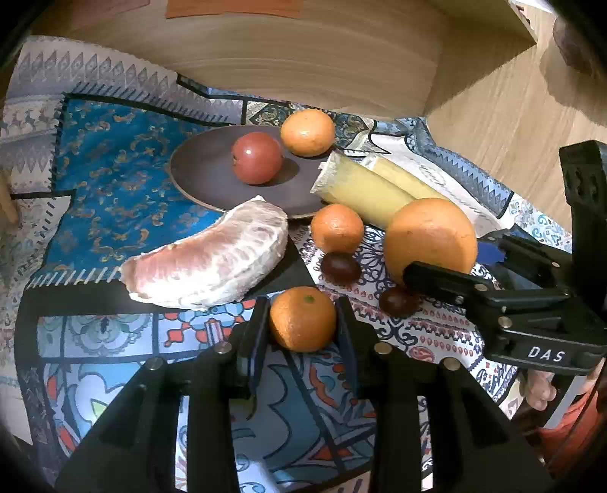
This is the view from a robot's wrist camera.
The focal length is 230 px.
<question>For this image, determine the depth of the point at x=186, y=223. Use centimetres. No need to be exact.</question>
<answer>17 cm</answer>
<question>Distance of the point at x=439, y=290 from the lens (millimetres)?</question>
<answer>105 mm</answer>
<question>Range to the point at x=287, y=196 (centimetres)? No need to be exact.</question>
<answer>21 cm</answer>
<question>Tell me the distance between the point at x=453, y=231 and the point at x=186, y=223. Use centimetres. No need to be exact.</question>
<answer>19 cm</answer>
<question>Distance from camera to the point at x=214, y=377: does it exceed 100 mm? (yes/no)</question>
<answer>No</answer>
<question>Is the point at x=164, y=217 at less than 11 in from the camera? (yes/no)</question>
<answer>Yes</answer>
